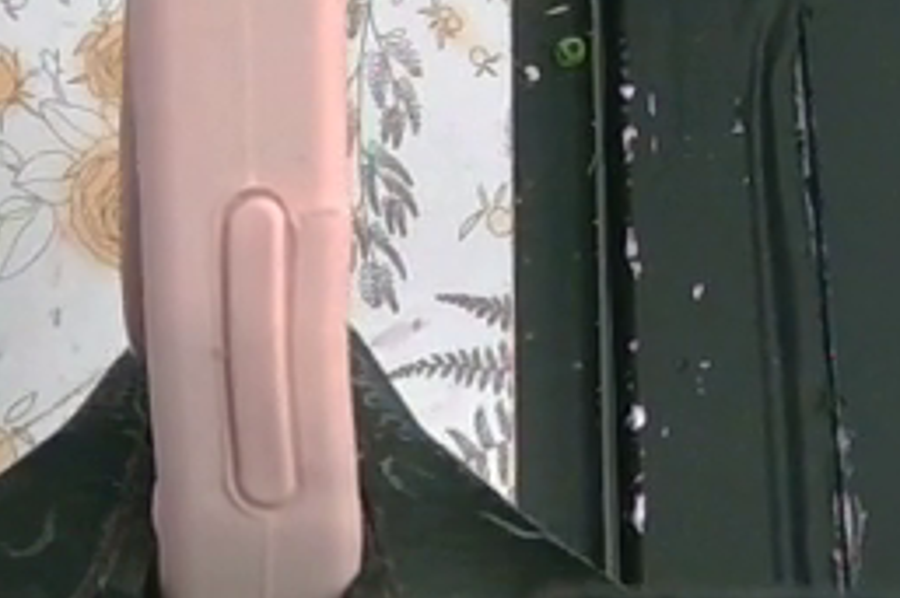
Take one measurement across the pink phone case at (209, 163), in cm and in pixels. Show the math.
Real size: about 1.2 cm
Edges: (127, 166), (347, 160)
Size in the image = sqrt((347 - 127)^2 + (166 - 160)^2) = 220 px
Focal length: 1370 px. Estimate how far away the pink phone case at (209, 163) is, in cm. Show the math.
Depth = focal length * real size / size in the image = 1370 * 1.2 / 220 = 7.5 cm
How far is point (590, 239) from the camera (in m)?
0.404
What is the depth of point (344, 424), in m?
0.079
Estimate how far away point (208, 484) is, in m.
0.078
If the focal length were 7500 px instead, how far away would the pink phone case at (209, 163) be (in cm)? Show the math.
Depth = focal length * real size / size in the image = 7500 * 1.2 / 220 = 40.9 cm
